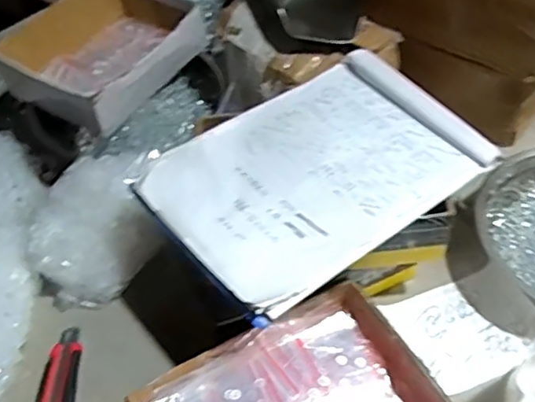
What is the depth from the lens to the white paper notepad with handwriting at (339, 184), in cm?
57.9
